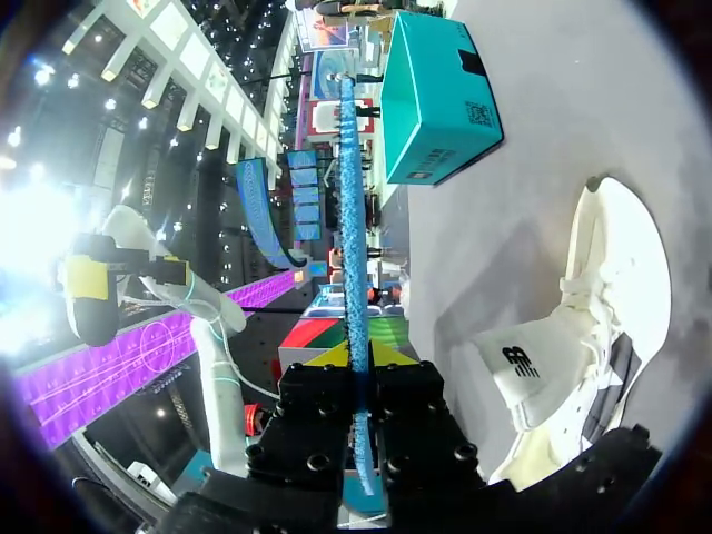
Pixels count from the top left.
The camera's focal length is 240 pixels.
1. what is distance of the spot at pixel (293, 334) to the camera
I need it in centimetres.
About 549.2 cm.
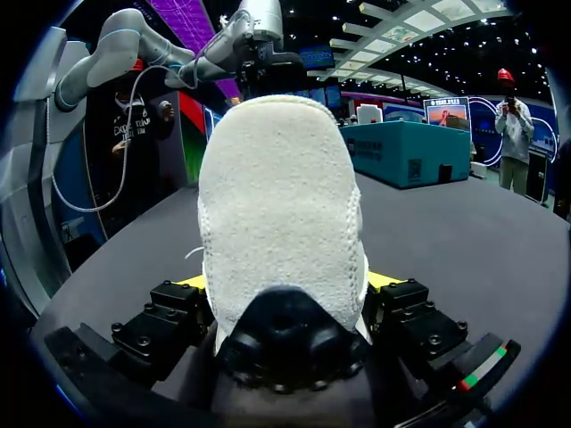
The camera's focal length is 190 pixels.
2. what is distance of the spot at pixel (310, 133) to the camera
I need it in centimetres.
About 6.1 cm.
